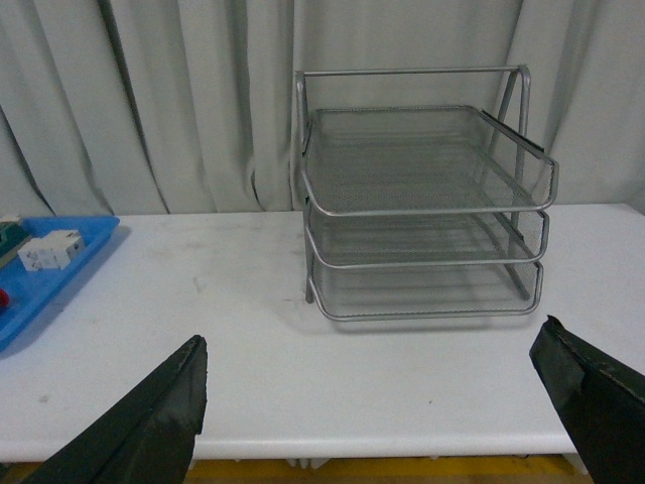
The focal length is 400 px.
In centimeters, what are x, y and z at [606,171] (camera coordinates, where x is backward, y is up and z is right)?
(-69.7, 13.2, 49.7)

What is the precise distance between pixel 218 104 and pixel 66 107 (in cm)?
25.2

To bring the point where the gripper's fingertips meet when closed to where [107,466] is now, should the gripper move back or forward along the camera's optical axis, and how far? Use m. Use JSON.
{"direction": "back", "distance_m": 0.039}

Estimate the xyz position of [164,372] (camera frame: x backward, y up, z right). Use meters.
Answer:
(-0.083, -0.026, -0.033)

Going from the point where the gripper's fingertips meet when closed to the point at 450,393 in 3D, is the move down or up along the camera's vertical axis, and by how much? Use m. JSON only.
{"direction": "down", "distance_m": 0.125}

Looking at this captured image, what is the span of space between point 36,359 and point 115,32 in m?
0.467

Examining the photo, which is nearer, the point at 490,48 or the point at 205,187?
the point at 490,48

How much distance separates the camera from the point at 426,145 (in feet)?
2.236

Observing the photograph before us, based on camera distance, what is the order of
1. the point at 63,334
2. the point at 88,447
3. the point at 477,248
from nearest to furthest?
the point at 88,447, the point at 63,334, the point at 477,248

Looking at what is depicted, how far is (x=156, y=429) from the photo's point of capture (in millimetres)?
74

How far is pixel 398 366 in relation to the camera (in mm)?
435

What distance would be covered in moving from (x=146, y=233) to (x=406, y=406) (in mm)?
530

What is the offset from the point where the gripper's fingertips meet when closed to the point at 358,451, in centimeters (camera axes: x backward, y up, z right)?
(-25.6, -16.0, 2.4)

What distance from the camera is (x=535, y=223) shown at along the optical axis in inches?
17.68

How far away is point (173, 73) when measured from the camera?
2.004ft

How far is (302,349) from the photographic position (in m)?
0.459

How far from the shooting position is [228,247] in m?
0.650

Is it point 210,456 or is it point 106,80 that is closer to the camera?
point 210,456

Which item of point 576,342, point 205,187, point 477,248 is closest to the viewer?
point 576,342

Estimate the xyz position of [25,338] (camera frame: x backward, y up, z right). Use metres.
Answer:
(-0.485, -0.112, -0.363)

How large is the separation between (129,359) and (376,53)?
54.0 centimetres

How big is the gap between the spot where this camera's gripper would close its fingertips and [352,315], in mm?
407

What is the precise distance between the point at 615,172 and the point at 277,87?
60.0 cm

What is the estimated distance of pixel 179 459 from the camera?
0.084 metres

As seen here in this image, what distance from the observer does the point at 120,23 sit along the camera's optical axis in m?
0.564

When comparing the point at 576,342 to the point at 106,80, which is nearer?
the point at 576,342

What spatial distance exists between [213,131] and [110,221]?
0.773 ft
